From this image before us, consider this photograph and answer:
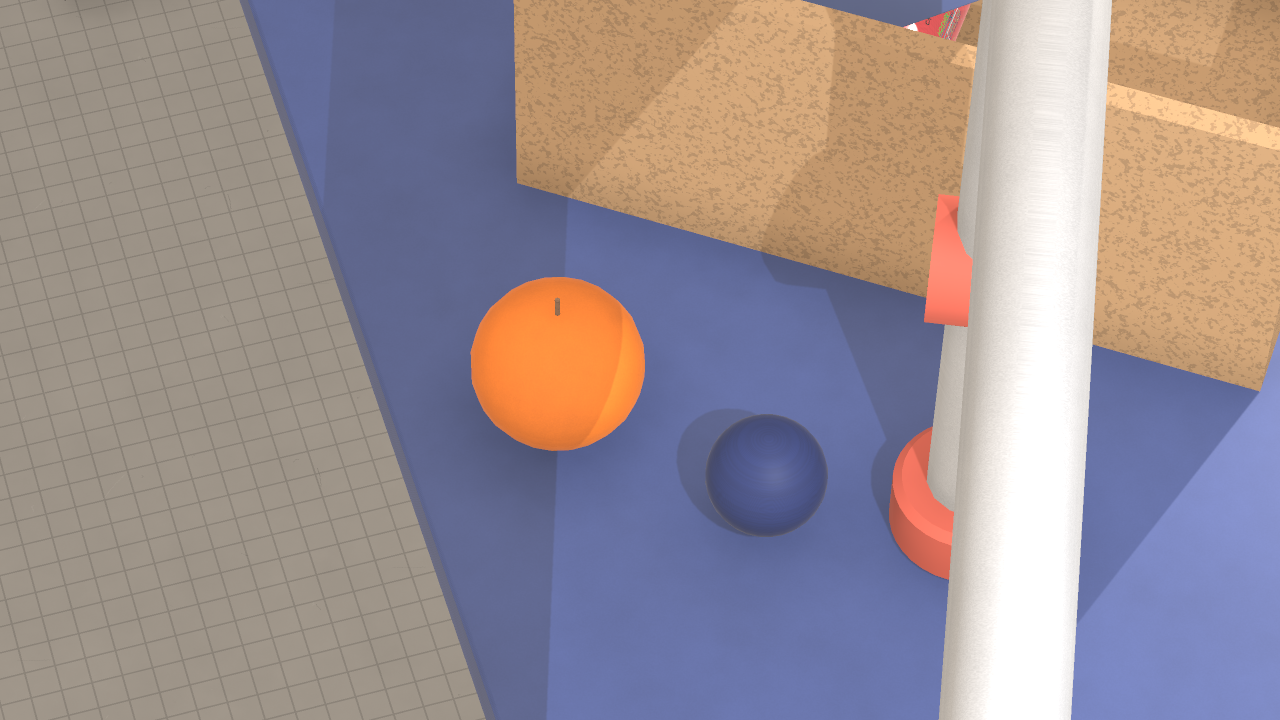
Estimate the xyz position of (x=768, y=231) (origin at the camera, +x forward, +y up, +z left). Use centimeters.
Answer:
(194.6, 6.3, -6.3)

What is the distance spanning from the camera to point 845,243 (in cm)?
193.3

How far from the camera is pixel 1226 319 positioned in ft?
6.17

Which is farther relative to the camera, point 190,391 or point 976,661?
point 190,391

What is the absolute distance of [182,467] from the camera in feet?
9.29

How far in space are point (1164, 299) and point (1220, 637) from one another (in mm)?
167

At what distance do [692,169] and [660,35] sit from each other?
9.1 cm

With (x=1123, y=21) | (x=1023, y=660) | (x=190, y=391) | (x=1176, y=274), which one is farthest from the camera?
(x=190, y=391)

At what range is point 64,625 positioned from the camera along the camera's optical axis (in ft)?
9.01

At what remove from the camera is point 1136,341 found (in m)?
1.91

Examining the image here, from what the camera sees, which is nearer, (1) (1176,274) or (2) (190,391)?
(1) (1176,274)

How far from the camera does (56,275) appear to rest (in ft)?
9.64

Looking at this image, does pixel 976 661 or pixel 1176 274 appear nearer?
pixel 976 661

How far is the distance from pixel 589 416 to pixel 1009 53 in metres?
0.47

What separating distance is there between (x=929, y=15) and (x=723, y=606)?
29.1 centimetres

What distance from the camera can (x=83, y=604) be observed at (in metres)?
2.76

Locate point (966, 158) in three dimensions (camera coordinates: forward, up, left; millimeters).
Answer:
(1651, 83, -135)

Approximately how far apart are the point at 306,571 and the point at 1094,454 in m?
1.00

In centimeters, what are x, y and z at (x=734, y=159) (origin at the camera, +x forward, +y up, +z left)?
(191.4, 9.6, -4.5)

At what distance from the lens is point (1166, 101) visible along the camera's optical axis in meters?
1.80

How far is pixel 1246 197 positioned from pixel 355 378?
1178 millimetres

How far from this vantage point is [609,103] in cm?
191.4

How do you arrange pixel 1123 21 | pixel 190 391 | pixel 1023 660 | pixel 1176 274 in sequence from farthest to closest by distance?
1. pixel 190 391
2. pixel 1123 21
3. pixel 1176 274
4. pixel 1023 660
